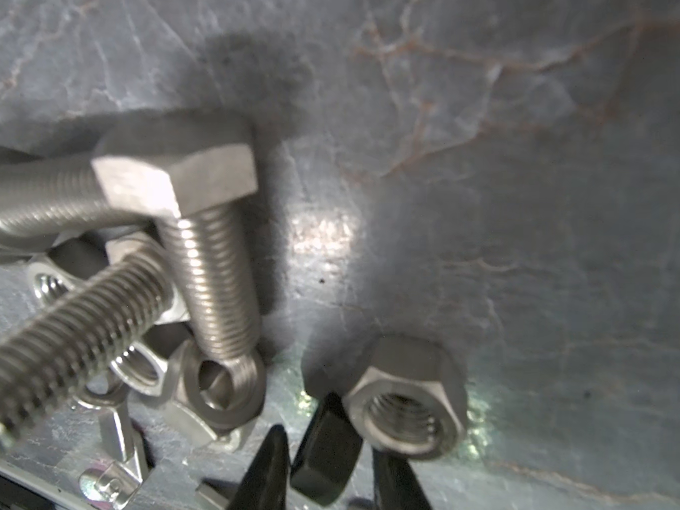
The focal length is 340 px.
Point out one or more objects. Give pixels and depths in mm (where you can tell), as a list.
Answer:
- black hex nut (326, 462): 83 mm
- silver hex nut (406, 404)

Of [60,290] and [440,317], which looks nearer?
[440,317]

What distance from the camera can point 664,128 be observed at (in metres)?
0.048

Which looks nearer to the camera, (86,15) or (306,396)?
(86,15)

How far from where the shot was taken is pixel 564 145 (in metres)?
0.053

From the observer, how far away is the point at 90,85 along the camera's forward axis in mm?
73

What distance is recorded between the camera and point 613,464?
0.255 feet

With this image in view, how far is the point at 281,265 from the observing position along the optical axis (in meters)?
0.079

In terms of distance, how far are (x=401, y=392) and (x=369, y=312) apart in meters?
0.017

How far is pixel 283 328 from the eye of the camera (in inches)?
3.50

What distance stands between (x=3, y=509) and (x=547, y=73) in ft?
1.406

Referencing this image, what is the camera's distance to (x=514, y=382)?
7.5 cm

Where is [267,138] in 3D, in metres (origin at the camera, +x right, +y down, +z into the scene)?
(-0.014, -0.021, 0.066)

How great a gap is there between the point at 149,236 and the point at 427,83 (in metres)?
0.064

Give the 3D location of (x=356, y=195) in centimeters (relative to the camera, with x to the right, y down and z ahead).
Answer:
(0.3, -1.1, 6.6)

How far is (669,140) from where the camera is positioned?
49mm

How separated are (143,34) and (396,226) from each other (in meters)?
0.060
